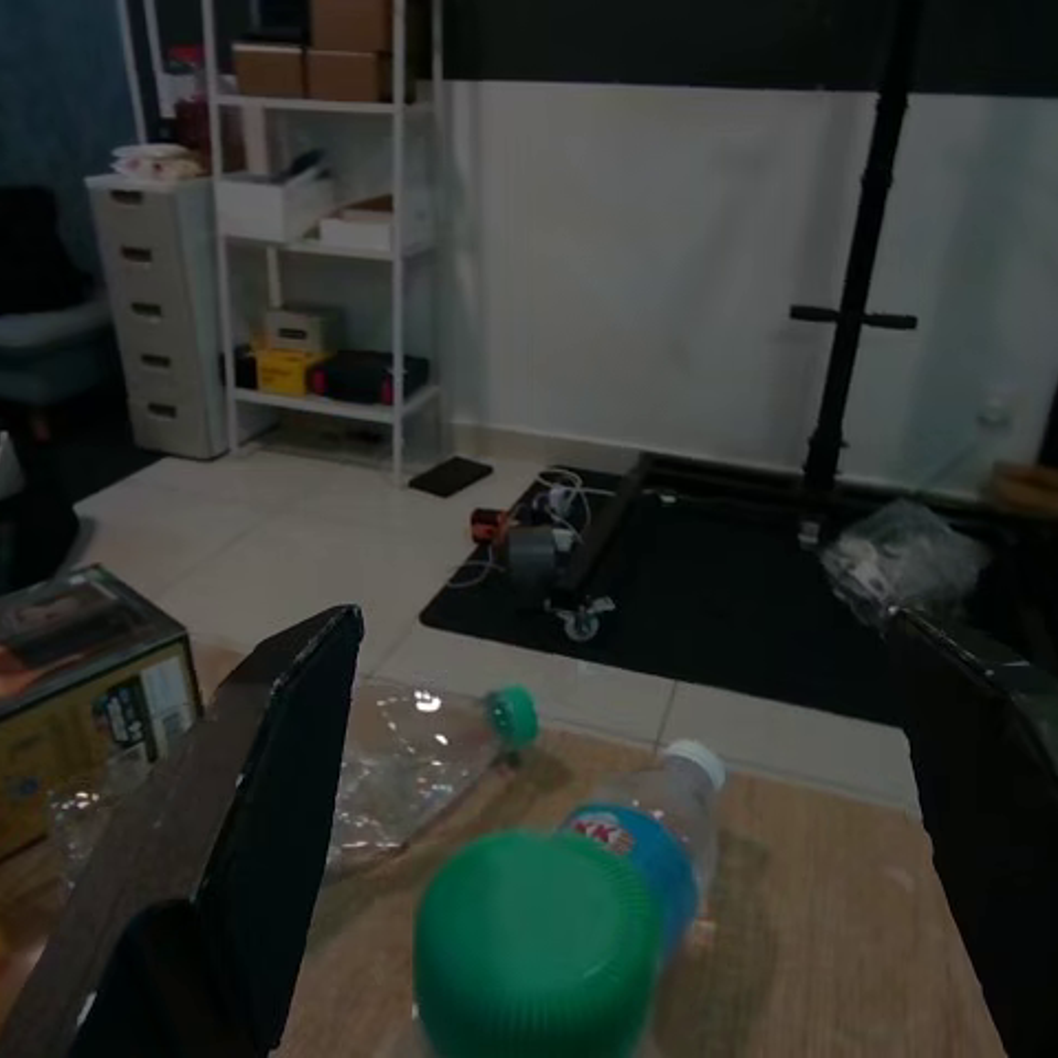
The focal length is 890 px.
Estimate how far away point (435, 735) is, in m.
0.393
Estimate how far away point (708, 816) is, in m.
0.339
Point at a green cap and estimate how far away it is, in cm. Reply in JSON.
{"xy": [536, 924], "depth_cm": 11.3}
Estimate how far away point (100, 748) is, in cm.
38.9
